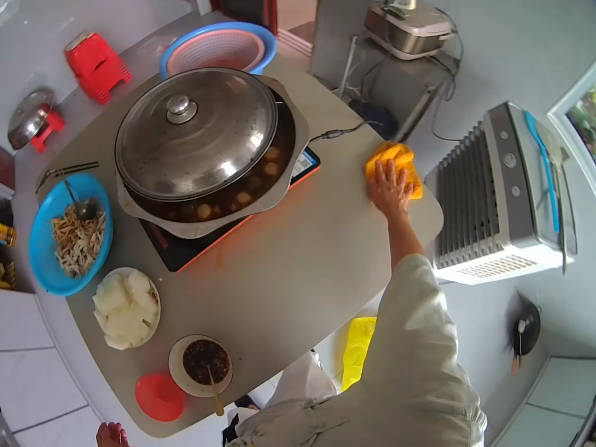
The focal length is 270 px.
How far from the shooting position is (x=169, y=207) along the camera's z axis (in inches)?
17.84

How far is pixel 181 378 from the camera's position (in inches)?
16.83

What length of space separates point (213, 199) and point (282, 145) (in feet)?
0.56

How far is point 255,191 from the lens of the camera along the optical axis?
0.48m

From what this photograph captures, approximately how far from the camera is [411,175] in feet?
2.08

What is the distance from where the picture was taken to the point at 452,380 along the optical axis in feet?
0.60

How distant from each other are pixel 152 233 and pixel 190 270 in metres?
0.12

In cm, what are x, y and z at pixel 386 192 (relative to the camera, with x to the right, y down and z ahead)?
(19.6, -6.9, 56.3)

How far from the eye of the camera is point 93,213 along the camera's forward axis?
0.53 metres

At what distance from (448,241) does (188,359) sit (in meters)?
0.88

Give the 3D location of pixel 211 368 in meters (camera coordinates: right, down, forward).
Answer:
(-0.168, 0.291, 0.458)

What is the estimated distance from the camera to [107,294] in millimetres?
443

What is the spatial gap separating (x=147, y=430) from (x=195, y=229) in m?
0.49

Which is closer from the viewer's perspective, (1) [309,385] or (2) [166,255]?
(2) [166,255]

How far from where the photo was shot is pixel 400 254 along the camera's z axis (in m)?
0.46

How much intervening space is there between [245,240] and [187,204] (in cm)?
16.6

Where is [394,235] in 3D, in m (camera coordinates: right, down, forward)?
(0.186, 0.021, 0.491)

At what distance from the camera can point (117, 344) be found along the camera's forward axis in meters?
0.42

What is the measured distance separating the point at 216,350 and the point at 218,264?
0.19 m
